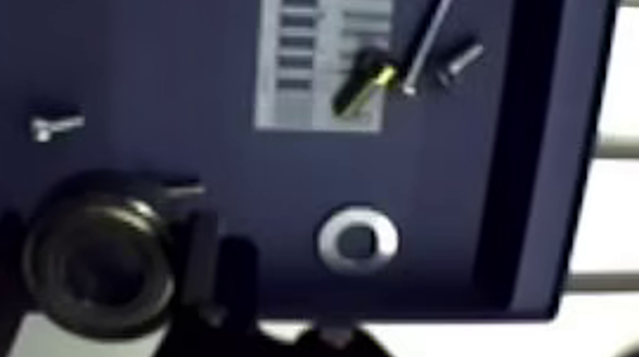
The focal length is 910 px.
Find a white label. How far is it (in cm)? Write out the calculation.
Position in the image: (327, 10)
Edges: (258, 40), (386, 47)
Span in pixels = sqrt((386 - 258)**2 + (47 - 40)**2) = 128 px
True span ~ 3.5 cm
Depth = focal length * true span / span in pixels = 910 * 3.5 / 128 = 24.9 cm
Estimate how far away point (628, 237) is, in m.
0.285
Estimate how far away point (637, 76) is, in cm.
26.2
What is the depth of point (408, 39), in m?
0.249
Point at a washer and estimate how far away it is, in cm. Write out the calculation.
Position in the image: (353, 216)
Edges: (318, 241), (398, 241)
Span in pixels = 398 - 318 = 80 px
True span ~ 2.4 cm
Depth = focal length * true span / span in pixels = 910 * 2.4 / 80 = 27.3 cm
